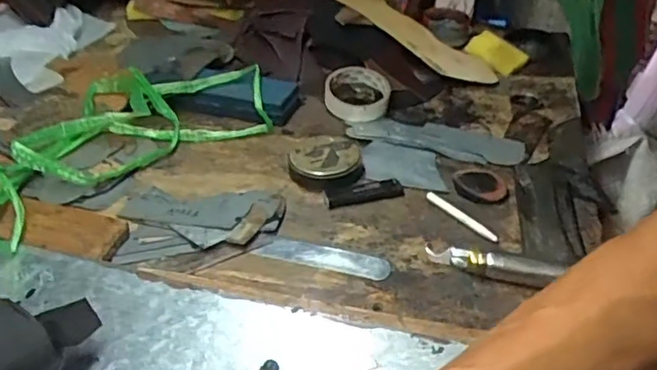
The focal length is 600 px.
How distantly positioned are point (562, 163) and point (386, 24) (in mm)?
386

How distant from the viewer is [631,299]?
1.079 ft

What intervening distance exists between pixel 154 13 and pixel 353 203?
598mm

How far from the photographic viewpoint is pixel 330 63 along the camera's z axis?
35.27 inches

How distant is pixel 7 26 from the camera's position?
0.90m

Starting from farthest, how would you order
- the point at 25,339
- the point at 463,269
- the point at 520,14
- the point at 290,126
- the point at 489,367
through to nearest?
the point at 520,14 > the point at 290,126 > the point at 463,269 > the point at 25,339 > the point at 489,367

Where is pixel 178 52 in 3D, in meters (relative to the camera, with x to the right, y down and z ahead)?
(-0.237, -0.210, 0.954)

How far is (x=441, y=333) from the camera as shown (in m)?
0.44

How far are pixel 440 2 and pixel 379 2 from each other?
0.338ft

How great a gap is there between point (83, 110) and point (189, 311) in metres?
0.39

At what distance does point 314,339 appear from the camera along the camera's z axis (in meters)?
0.44

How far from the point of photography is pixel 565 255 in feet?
1.70

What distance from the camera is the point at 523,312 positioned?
35.1 cm

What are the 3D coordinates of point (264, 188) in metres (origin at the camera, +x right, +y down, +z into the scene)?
(-0.067, 0.004, 0.628)

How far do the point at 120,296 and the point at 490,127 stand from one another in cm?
50.8

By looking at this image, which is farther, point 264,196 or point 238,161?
point 238,161

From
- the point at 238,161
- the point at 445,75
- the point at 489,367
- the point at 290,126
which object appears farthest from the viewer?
the point at 445,75

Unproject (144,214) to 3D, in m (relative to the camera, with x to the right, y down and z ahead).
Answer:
(-0.183, 0.029, 0.599)

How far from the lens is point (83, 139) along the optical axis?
0.67 m

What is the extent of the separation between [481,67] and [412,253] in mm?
435

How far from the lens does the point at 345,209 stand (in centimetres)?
60.1

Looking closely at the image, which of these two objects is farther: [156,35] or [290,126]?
[156,35]

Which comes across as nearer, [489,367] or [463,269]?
[489,367]
